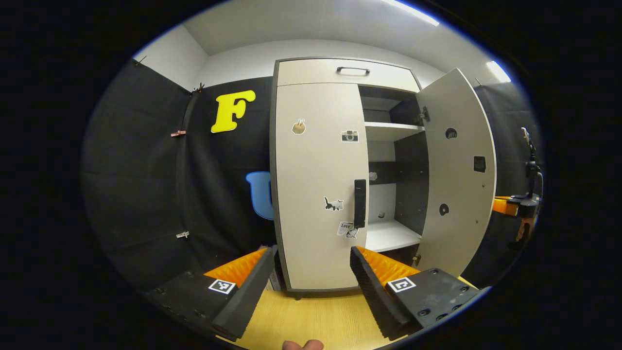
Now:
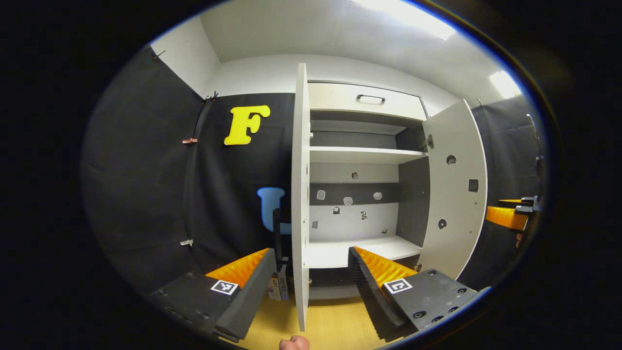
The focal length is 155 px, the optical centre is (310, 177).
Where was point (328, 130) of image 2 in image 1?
hidden
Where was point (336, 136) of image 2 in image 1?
hidden
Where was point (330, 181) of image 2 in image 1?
hidden
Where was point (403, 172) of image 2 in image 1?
[399, 150]
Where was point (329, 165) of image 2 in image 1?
hidden
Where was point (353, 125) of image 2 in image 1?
hidden
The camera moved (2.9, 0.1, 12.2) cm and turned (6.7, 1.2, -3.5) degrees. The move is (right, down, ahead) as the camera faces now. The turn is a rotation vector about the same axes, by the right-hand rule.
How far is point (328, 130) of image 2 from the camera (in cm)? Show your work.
Match in image 1: hidden, so can't triangulate
Depth ~ 71.3 cm
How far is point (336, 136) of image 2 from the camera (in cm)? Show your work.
Match in image 1: hidden, so can't triangulate
Depth ~ 72.9 cm
